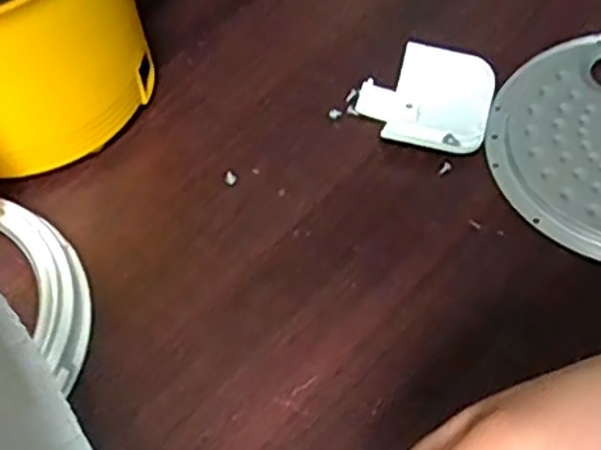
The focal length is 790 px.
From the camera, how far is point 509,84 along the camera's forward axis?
1.620ft

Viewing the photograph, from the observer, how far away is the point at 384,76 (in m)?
0.51

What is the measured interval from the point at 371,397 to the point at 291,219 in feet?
0.40

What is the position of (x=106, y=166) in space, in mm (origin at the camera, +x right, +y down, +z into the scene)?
(-118, -35, 497)

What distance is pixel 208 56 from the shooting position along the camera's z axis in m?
0.56

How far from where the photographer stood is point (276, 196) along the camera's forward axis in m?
0.47

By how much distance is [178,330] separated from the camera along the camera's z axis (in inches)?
16.31

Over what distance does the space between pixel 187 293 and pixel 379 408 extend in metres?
0.12

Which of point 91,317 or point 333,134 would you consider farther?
point 333,134

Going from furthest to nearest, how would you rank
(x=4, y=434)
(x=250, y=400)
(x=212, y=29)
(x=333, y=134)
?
(x=212, y=29)
(x=333, y=134)
(x=250, y=400)
(x=4, y=434)

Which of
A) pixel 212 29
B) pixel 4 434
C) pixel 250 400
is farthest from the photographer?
pixel 212 29

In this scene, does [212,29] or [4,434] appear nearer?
[4,434]

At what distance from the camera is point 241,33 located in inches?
22.36

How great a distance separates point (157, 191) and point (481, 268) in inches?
7.81

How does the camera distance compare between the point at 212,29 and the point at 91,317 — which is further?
the point at 212,29

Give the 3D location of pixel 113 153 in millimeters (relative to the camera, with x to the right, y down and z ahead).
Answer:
(-116, -43, 503)

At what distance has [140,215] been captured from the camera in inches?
18.63

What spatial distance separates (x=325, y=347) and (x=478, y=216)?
0.386 ft

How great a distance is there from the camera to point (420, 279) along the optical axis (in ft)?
1.38

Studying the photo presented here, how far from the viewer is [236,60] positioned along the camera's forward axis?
1.796 ft

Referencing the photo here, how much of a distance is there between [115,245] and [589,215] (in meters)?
0.27

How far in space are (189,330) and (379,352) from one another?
0.10 meters

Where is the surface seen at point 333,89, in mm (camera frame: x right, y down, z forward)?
(22, -86, 514)
